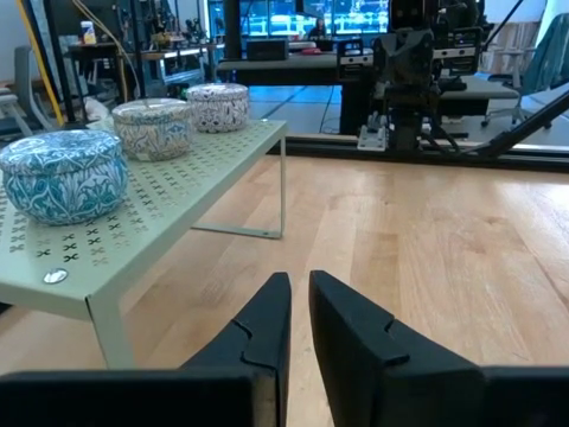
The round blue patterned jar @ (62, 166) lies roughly 13.4 centimetres from the fingertips.
